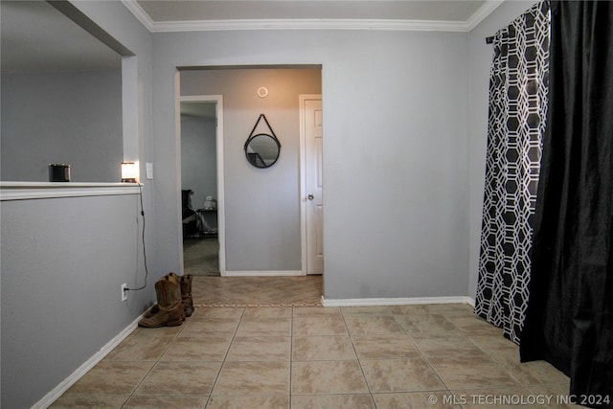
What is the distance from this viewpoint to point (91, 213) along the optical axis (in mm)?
1875

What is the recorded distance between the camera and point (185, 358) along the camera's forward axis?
6.33 feet

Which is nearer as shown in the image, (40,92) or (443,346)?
(443,346)

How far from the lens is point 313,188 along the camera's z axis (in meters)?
3.73

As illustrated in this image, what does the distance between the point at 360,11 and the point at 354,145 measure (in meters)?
1.05

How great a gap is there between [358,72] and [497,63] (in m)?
1.03

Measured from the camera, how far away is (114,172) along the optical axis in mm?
3783

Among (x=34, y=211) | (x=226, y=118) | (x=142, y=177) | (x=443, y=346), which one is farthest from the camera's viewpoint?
(x=226, y=118)

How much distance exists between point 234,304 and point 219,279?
34.3 inches

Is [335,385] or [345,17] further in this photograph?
[345,17]

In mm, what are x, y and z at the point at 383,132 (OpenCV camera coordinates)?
(668, -623, 2717)

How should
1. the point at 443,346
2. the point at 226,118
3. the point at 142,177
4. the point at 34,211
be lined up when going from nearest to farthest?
the point at 34,211 → the point at 443,346 → the point at 142,177 → the point at 226,118

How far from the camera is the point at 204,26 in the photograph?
2645 millimetres

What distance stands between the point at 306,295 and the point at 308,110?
6.86ft

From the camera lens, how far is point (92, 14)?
1890mm

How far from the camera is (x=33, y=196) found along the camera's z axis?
1.46 meters

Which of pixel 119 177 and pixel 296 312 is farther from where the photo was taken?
pixel 119 177

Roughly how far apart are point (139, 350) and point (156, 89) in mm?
2044

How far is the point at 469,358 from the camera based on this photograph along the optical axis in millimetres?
1894

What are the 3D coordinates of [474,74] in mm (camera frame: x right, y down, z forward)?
(1423, -1103, 2654)

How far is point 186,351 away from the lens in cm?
202

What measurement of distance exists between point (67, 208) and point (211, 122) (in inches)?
236

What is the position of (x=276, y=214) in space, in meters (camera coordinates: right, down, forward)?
(-0.36, 0.12, 3.77)
